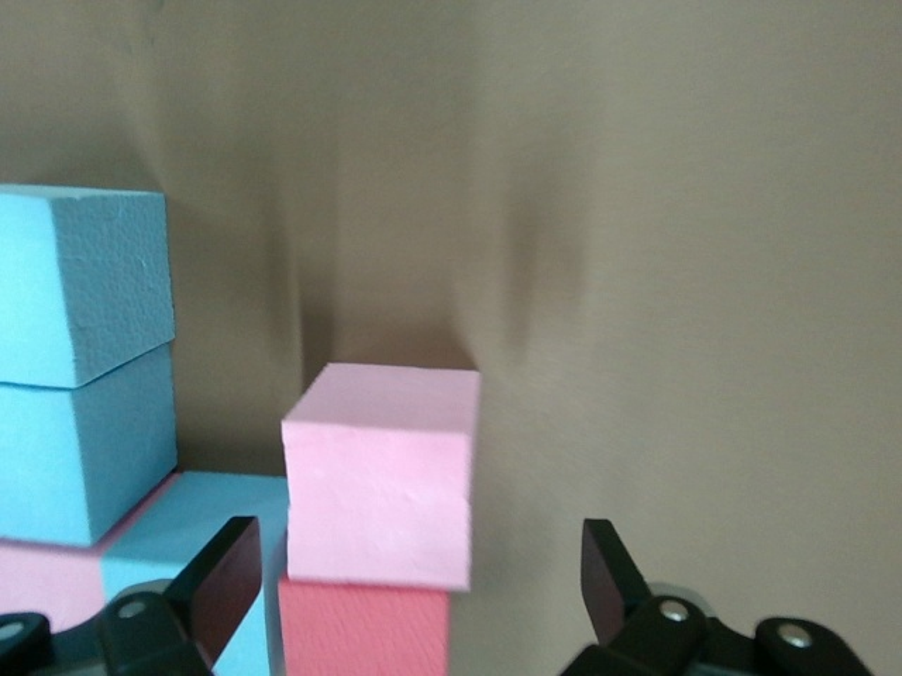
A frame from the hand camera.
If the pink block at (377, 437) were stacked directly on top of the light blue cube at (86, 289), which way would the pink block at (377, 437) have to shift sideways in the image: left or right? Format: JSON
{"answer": "left"}

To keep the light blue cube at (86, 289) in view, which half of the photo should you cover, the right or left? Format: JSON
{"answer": "right"}

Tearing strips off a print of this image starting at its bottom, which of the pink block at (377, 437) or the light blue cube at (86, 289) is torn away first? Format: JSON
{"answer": "the pink block"}

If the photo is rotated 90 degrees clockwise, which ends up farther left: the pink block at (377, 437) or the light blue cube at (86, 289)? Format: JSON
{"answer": "the pink block"}

